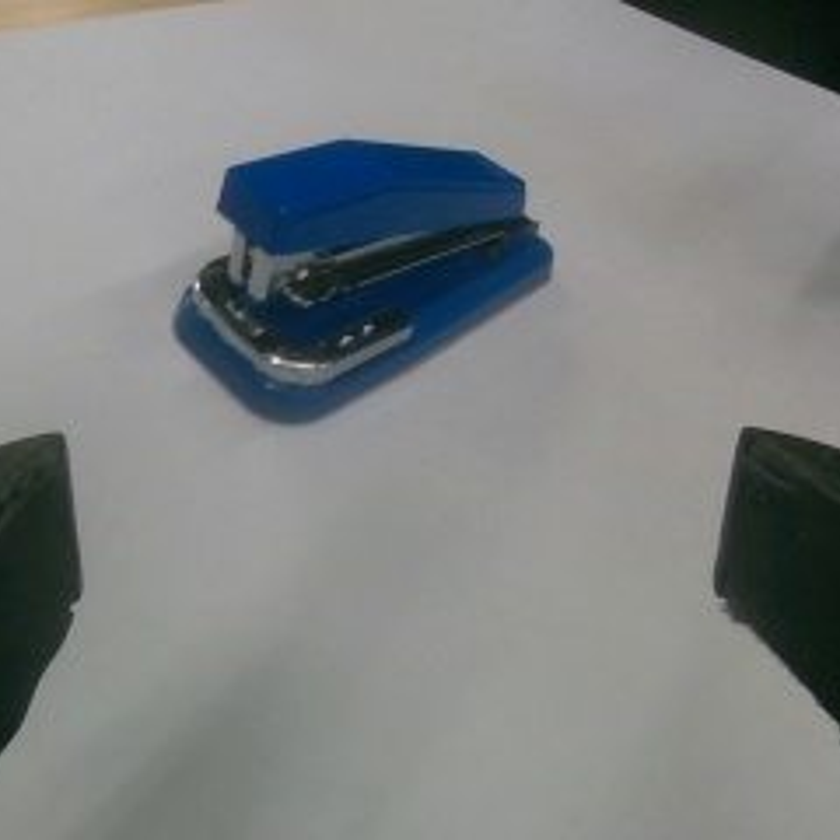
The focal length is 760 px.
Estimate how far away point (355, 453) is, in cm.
20.2
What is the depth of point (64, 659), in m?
0.151
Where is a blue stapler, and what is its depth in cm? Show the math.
Pixel: (386, 250)
Opposite edges: (290, 154), (411, 363)
Size in pixels = sqrt((411 - 290)**2 + (363 - 154)**2) = 241 px
Real size ~ 6.9 cm
Distance from the camera = focal length * real size / size in pixels = 760 * 6.9 / 241 = 21.8 cm
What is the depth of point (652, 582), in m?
0.189
